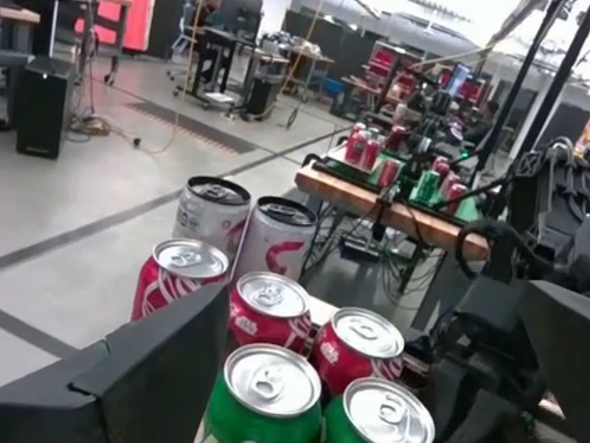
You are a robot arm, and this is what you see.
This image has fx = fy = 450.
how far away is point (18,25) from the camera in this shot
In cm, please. 343.6 cm.
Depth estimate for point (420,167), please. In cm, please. 186.7 cm.
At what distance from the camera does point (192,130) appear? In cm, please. 487.8 cm.
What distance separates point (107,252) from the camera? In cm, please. 238.1 cm.
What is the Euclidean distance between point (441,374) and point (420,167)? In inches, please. 64.6 in.
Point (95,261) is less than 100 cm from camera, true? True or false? False.
